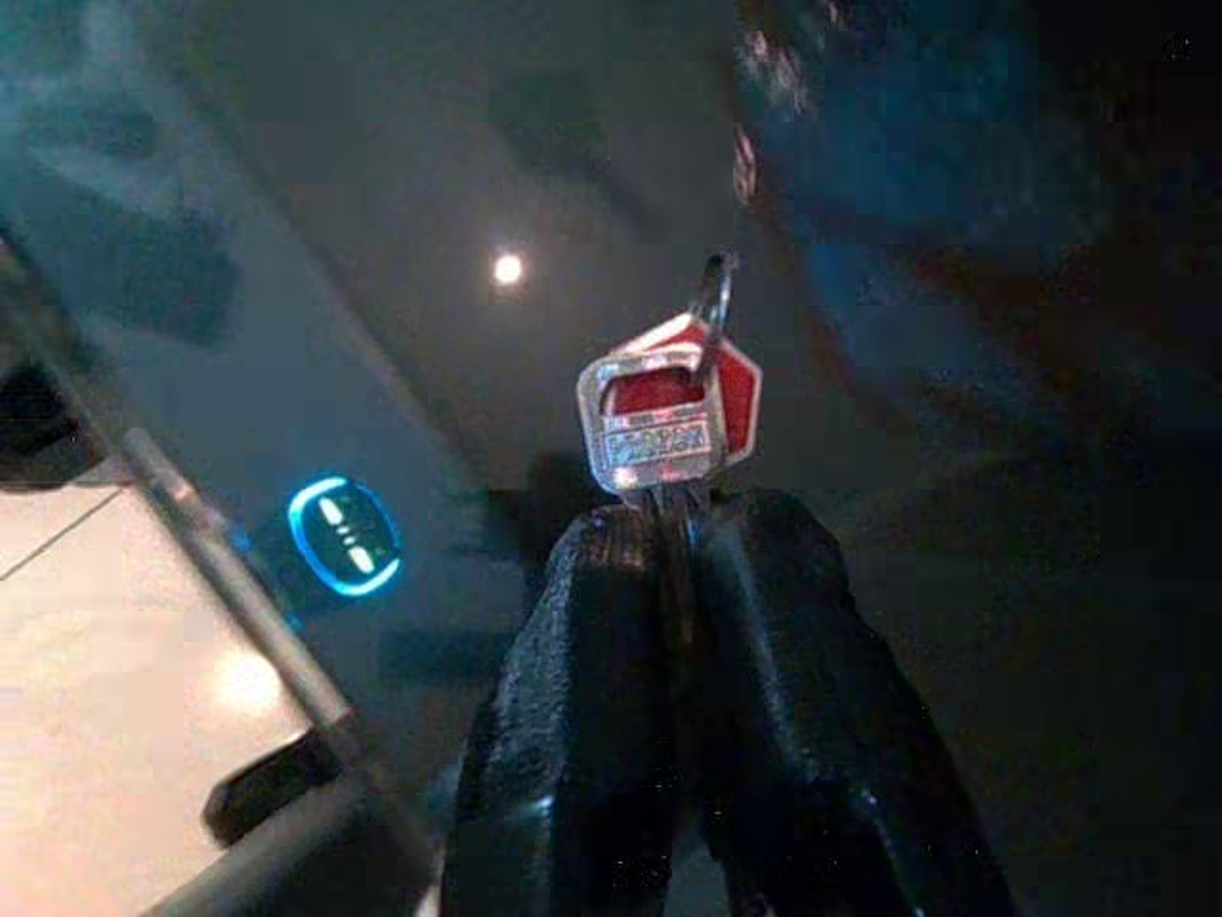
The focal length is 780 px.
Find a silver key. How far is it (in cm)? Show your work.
Pixel: (638, 449)
Edge pixels: (585, 431), (720, 405)
Span in the image = √((720 - 585)² + (431 - 405)²) = 137 px
Real span ≈ 1.8 cm
Distance = focal length × real span / span in the image = 780 × 1.8 / 137 = 10.2 cm
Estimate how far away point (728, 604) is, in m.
0.076
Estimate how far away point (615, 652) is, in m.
0.068
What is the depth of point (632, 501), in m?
0.099
